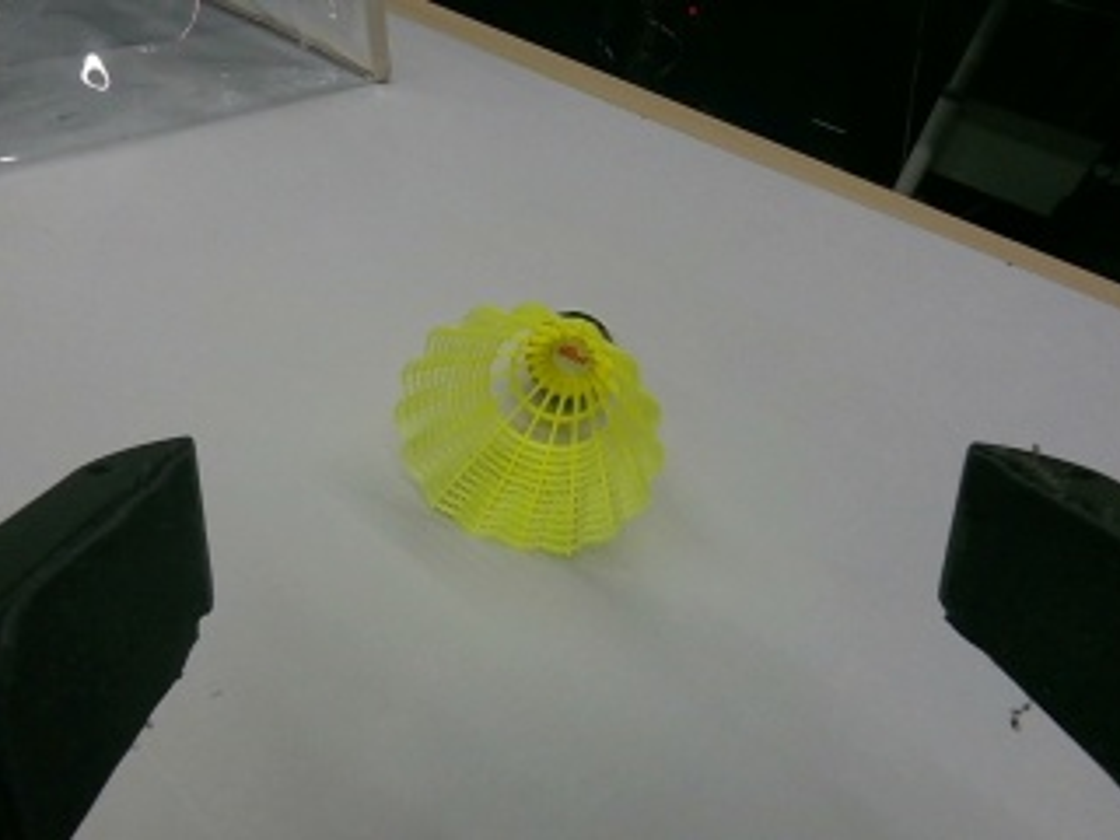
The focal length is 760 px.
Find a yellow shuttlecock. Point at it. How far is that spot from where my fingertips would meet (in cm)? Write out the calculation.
Where the fingertips would meet: pixel (570, 463), depth ≈ 11.2 cm
Yellow shuttlecock: pixel (530, 414), depth ≈ 22.3 cm
Ahead = object depth − fingertip depth = 22.3 − 11.2 = 11.1 cm
Right of the fingertips ≈ -0.3 cm
Down from the fingertips ≈ -0.8 cm
Total distance = √(ahead² + right² + down²) = √(11.1² + (-0.3)² + (-0.8)²) = 11.1 cm
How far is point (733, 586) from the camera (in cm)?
19.6
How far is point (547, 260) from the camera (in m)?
0.301
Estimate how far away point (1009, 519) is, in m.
0.080
